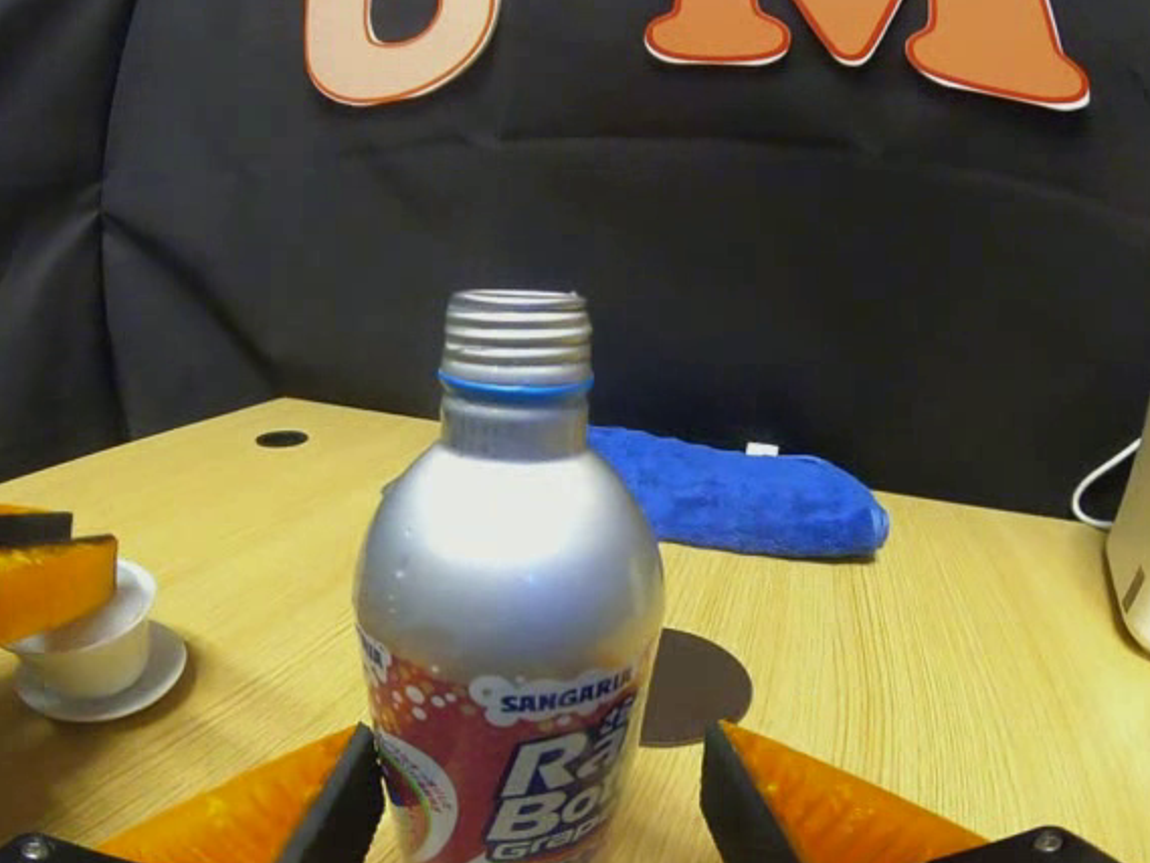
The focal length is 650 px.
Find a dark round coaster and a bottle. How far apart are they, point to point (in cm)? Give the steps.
Dark round coaster: pixel (704, 684), depth ≈ 25.3 cm
Bottle: pixel (506, 603), depth ≈ 9.1 cm
Offset in the image plane ≈ 11.3 cm
Depth offset = 25.3 - 9.1 = 16.2 cm
Distance = sqrt(offset in the image plane^2 + depth offset^2) = sqrt(11.3^2 + 16.2^2) = 19.8 cm
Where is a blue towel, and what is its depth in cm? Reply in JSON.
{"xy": [722, 498], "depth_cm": 38.9}
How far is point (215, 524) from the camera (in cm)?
41.8
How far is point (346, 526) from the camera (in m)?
0.41
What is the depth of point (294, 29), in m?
0.50
